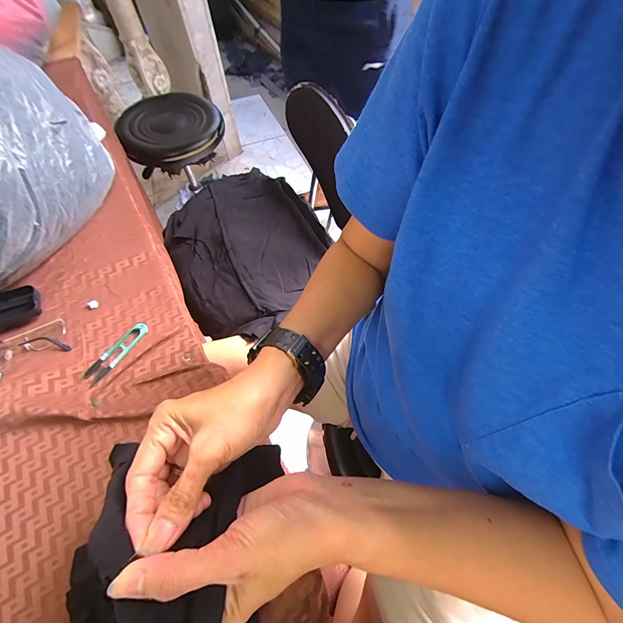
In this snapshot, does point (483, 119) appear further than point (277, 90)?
No

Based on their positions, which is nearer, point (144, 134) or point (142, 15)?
point (144, 134)

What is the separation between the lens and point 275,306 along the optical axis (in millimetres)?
584

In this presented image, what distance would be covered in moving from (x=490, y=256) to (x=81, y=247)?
1.975ft

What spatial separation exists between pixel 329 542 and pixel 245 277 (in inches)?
19.44

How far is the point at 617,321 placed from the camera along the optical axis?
169mm

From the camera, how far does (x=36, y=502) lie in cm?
35.4

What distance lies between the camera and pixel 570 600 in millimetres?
217

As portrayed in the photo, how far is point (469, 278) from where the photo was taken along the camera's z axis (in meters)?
0.234

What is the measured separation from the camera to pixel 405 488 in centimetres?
25.0

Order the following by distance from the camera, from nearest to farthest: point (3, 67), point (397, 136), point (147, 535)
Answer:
point (147, 535)
point (397, 136)
point (3, 67)

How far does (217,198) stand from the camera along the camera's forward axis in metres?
0.704

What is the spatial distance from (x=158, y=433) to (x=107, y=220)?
48.5 cm

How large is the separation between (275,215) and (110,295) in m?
0.363

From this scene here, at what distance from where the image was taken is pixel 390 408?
362mm

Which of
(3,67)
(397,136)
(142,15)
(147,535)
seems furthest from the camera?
(142,15)

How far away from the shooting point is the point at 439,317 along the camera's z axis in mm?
264

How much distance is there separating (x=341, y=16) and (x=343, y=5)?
0.67 inches

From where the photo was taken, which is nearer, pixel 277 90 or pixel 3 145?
pixel 3 145

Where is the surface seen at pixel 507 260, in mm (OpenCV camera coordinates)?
(128, -33, 203)

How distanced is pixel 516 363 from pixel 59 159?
2.081ft

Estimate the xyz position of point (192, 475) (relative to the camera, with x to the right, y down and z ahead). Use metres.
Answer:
(-0.075, 0.104, 0.200)

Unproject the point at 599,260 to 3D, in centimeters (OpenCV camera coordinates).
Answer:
(15.2, -2.7, 16.4)
